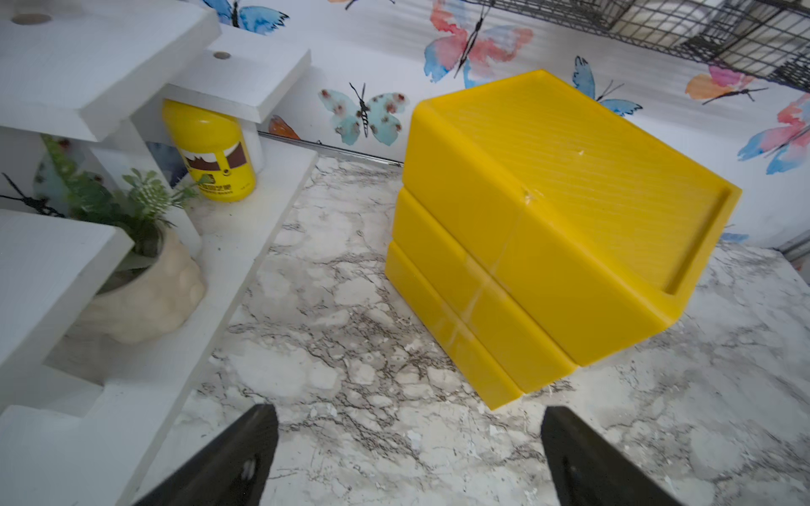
Edge to edge, the yellow bottle at column 209, row 148 spans 74 mm.
Out of the yellow bottle at column 209, row 148 and the potted plant at column 144, row 289, closest to the camera is the potted plant.
Measured in 3D, the distance from the potted plant at column 144, row 289 to the yellow bottle at column 209, row 148 is 172 mm.
